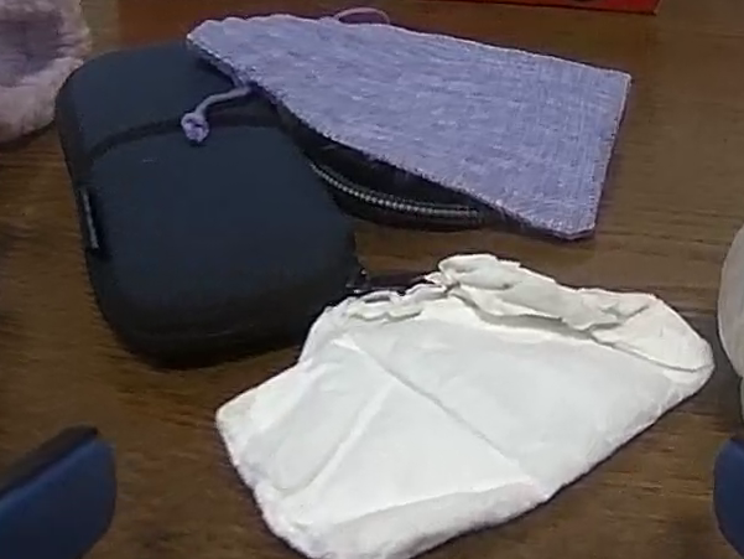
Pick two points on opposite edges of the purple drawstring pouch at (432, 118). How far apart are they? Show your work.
Actual size ≈ 12.8 cm
Opposite edges: (227, 72), (608, 159)
Apparent size = √((608 − 227)² + (159 − 72)²) = 391 px
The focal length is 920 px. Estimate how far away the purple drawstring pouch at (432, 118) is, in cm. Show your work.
Depth = focal length × actual size ÷ apparent size = 920 × 12.8 ÷ 391 = 30.1 cm
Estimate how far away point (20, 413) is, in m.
0.220
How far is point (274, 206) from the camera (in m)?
0.248
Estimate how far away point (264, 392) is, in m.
0.214
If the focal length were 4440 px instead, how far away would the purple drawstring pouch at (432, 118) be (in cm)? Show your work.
Depth = focal length × actual size ÷ apparent size = 4440 × 12.8 ÷ 391 = 145.4 cm
